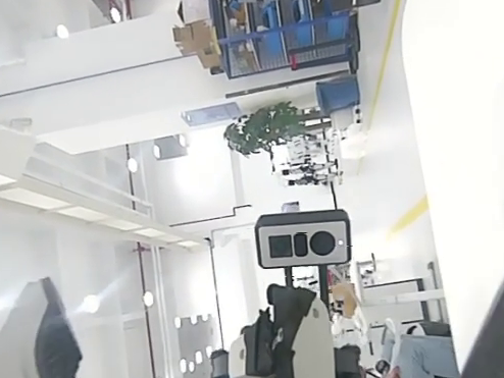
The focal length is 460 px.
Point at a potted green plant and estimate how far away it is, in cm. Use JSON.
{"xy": [278, 122], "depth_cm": 598.9}
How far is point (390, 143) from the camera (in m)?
4.256
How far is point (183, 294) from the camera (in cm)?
717.0
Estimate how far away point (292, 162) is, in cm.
658.6
